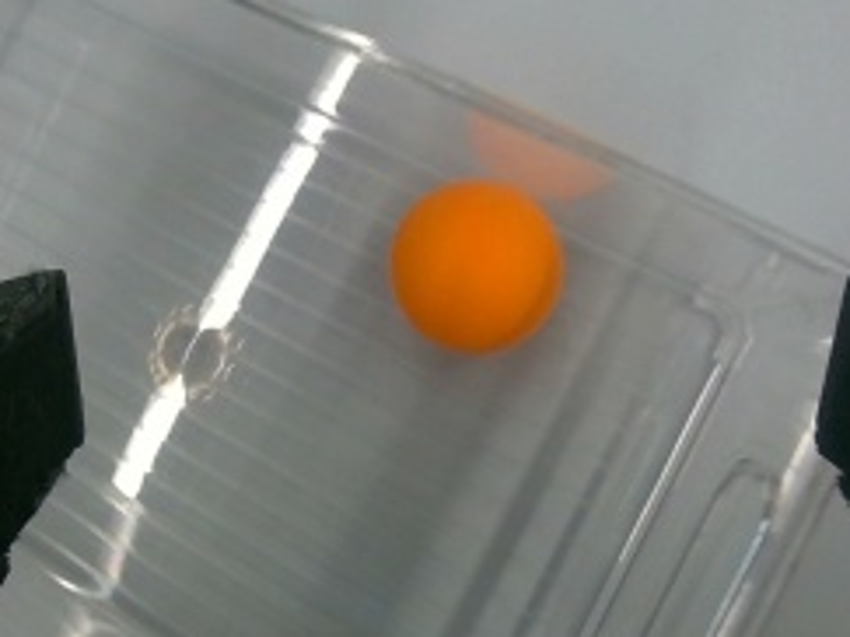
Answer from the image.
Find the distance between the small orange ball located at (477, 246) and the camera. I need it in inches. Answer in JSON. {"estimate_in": 6.6}
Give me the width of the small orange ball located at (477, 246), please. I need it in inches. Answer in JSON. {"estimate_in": 1.5}
